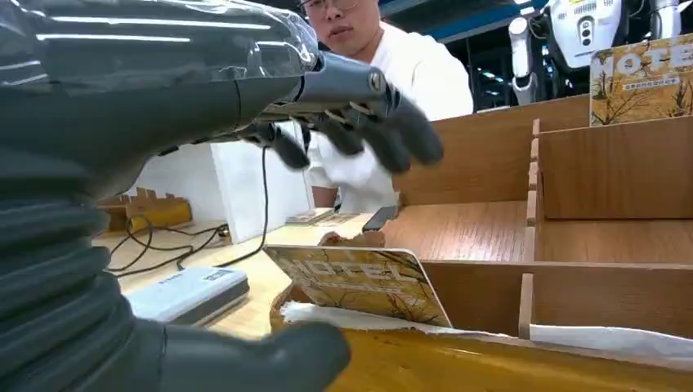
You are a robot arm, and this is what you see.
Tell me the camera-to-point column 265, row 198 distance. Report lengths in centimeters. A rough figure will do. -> 67
